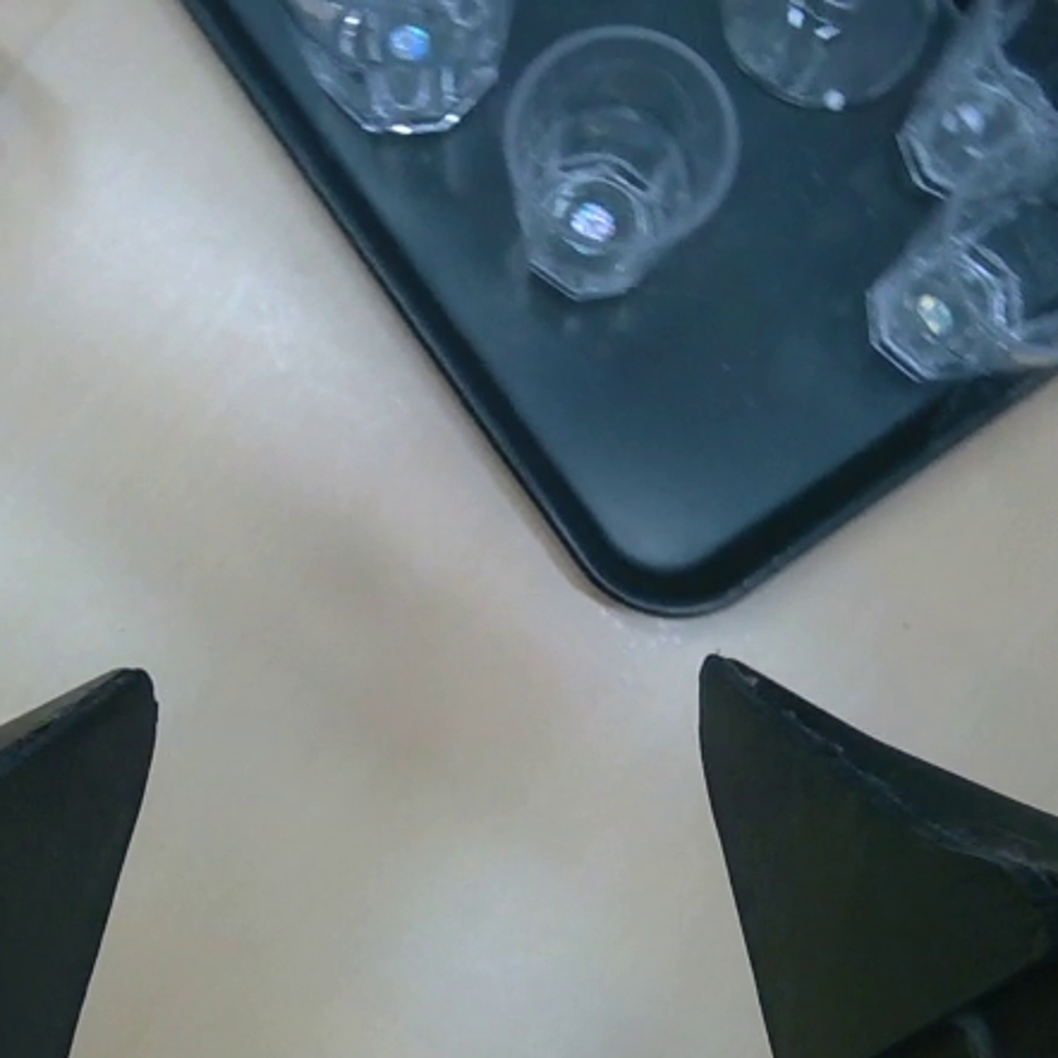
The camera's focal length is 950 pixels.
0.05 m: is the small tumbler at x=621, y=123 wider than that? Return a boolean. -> true
